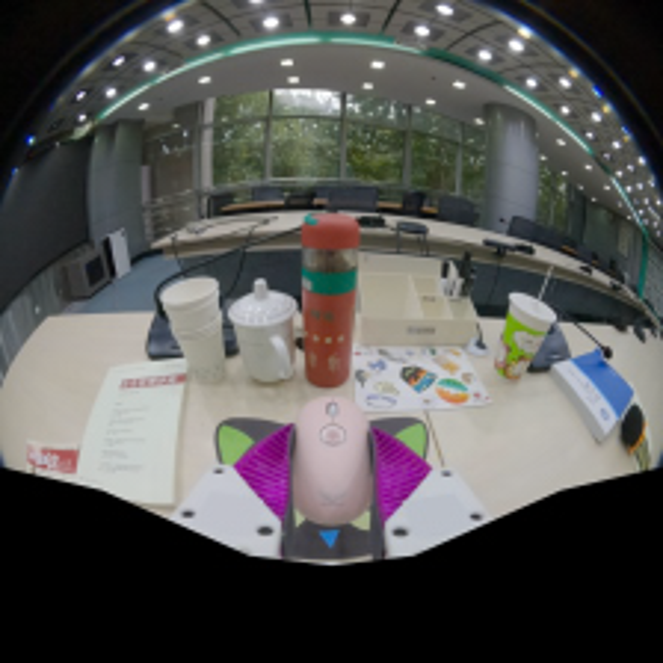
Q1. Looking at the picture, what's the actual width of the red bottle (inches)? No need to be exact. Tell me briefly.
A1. Maybe 2in.

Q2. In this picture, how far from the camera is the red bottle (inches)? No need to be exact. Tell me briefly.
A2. Roughly 10in from the viewpoint.

